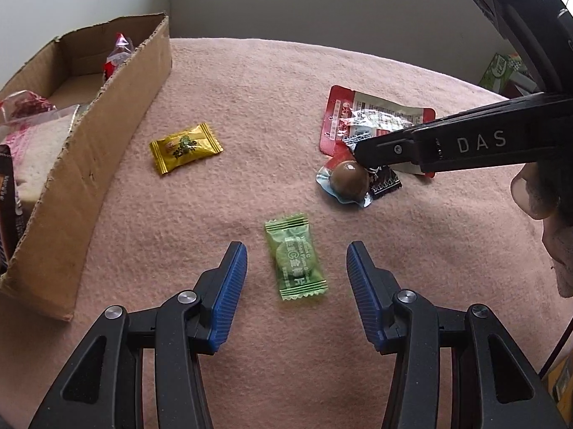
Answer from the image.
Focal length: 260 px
**Question:** Keeping the green candy seen at (298, 258) visible while masking the yellow candy seen at (185, 147), from which side of the image should a card slide in: left or right?
**Answer:** left

**Question:** If you listed the objects in the order a Hebrew reader scans a line, which comes first, the yellow candy seen at (185, 147) or the green candy seen at (298, 258)?
**Answer:** the green candy

**Question:** Would the cardboard box seen at (105, 137) have to move rightward in the picture to reach its centre?
**Answer:** yes

